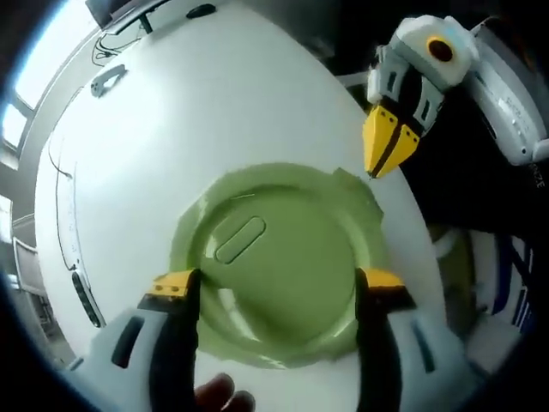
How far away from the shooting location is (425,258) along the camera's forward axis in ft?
0.62

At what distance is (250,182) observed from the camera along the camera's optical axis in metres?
0.13

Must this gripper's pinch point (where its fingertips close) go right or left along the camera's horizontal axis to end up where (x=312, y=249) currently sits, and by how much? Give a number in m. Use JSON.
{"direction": "right", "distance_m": 0.026}

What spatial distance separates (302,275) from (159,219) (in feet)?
0.61

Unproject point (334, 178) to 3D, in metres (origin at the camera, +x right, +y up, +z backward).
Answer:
(0.041, 0.015, -0.132)

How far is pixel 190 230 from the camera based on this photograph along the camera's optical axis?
0.12m

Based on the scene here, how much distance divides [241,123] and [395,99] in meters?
0.18

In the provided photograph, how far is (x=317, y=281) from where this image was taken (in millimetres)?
121

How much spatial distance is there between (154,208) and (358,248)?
0.24m

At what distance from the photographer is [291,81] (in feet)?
0.78

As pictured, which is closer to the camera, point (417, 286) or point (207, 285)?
point (207, 285)

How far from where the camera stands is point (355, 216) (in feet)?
0.41

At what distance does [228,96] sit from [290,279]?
0.25 m

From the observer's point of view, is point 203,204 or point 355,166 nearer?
point 203,204

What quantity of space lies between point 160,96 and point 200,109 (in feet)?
0.35

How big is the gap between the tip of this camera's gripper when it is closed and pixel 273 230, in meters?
0.03

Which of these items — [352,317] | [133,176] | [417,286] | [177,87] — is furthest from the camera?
[177,87]

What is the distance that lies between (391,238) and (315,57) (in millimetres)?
323

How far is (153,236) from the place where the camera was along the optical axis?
0.19m

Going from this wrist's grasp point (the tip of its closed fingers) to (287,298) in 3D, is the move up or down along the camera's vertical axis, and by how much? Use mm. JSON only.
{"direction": "down", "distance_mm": 22}

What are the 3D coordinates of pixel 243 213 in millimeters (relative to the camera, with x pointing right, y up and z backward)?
(-26, -10, -130)

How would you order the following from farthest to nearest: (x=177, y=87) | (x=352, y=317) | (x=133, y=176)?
(x=177, y=87) → (x=133, y=176) → (x=352, y=317)

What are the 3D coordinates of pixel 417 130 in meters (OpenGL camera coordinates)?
(0.126, 0.063, -0.123)

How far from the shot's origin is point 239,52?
0.834 ft

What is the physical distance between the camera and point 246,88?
234 mm

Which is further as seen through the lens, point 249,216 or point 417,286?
point 417,286

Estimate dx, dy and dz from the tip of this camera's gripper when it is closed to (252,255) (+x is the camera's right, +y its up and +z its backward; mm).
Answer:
(-17, 10, -1)
